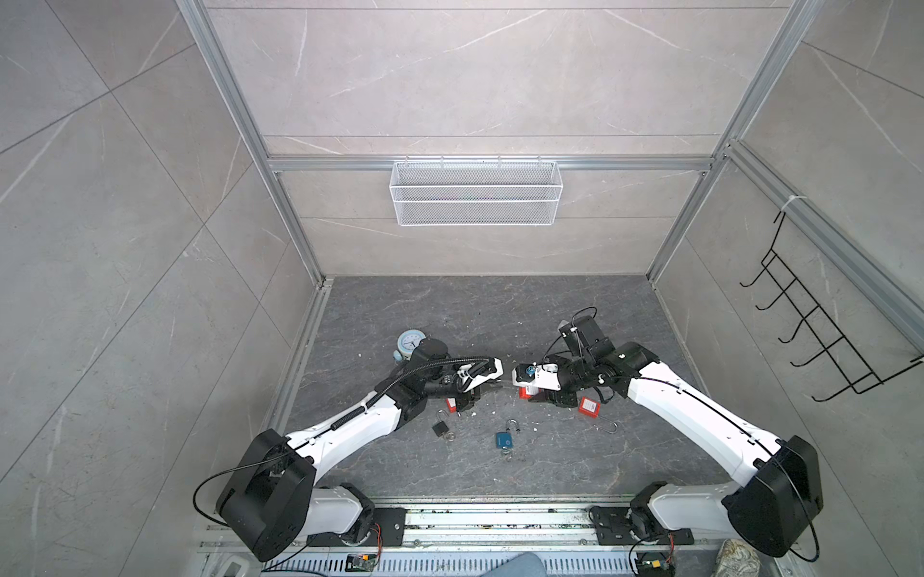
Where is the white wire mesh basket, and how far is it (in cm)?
(515, 192), 91.8 cm
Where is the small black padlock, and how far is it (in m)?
(441, 428), 0.893 m
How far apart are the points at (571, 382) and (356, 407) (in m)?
0.391
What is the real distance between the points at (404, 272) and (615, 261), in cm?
75.0
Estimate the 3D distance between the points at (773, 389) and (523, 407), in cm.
55.8
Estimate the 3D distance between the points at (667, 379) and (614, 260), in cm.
78.4
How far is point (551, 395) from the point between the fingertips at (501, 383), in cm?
11.8
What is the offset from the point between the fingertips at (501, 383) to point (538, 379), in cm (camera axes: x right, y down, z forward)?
6.0, -3.2, -11.0
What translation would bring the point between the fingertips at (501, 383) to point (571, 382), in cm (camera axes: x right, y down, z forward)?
12.5, -2.6, -10.4
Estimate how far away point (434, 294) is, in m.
1.191
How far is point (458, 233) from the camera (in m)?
1.141
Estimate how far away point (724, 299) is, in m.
0.948
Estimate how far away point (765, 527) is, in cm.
41.7
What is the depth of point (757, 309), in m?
0.788
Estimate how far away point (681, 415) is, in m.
0.490
